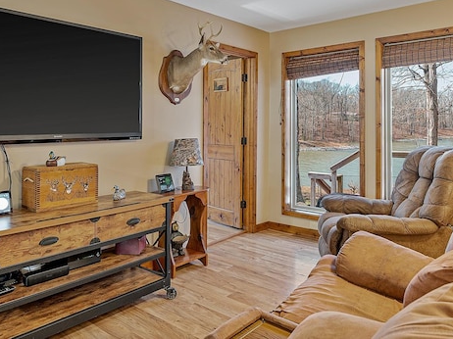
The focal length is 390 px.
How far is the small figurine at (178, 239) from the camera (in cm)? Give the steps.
Opposite edges: (176, 221), (175, 256)
Actual size ≈ 32.7 cm
Size in the image = √((176 − 175)² + (256 − 221)²) = 35 px
Depth = focal length × actual size ÷ size in the image = 390 × 32.7 ÷ 35 = 364.4 cm
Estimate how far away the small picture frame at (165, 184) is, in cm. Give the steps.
Opposite edges: (163, 173), (167, 192)
Actual size ≈ 17.6 cm
Size in the image = √((167 − 163)² + (192 − 173)²) = 19 px
Depth = focal length × actual size ÷ size in the image = 390 × 17.6 ÷ 19 = 361.3 cm
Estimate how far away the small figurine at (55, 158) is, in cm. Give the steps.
Opposite edges: (45, 161), (66, 161)
Actual size ≈ 14.6 cm
Size in the image = 66 − 45 = 21 px
Depth = focal length × actual size ÷ size in the image = 390 × 14.6 ÷ 21 = 271.1 cm
